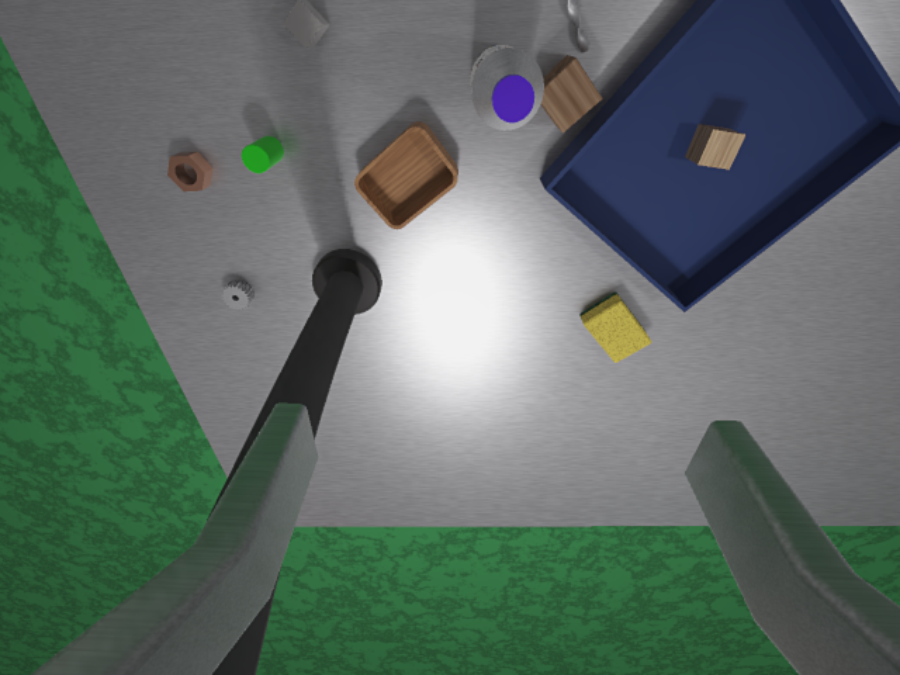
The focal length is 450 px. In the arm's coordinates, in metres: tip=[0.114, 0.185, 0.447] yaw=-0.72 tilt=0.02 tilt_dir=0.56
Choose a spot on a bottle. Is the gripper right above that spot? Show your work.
Bottle: pixel (508, 90)
Spot straight below the gripper: (472, 107)
Offset right in the image ≈ 0.022 m
Offset up in the image ≈ 0.034 m
Image right, in the arm's axes = (cos(yaw), sin(yaw)) = (cos(-0.72), sin(-0.72)) = (0.752, -0.659)
Image up, in the arm's axes = (-sin(yaw), cos(yaw)) = (0.659, 0.752)
Move = offset right * image right + offset up * image up = 0.022 * (0.752, -0.659) + 0.034 * (0.659, 0.752) = (0.039, 0.011) m
Target = tip + move = (0.114, 0.185) + (0.039, 0.011) = (0.153, 0.196) m
Distance to move = sqrt(0.039^2 + 0.011^2) = 0.041 m
Lined up (within 0.02 m)? 0.041 >= 0.02, so no
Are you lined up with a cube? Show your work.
Cube: pixel (568, 93)
Spot straight below the gripper: (472, 107)
Offset right in the image ≈ 0.091 m
Offset up in the image ≈ 0.020 m
Image right, in the arm's axes = (cos(yaw), sin(yaw)) = (cos(-0.72), sin(-0.72)) = (0.752, -0.659)
Image up, in the arm's axes = (-sin(yaw), cos(yaw)) = (0.659, 0.752)
Move = offset right * image right + offset up * image up = 0.091 * (0.752, -0.659) + 0.020 * (0.659, 0.752) = (0.082, -0.045) m
Target = tip + move = (0.114, 0.185) + (0.082, -0.045) = (0.196, 0.140) m
Distance to move = sqrt(0.082^2 + (-0.045)^2) = 0.094 m
Lined up (within 0.02 m)? 0.094 >= 0.02, so no
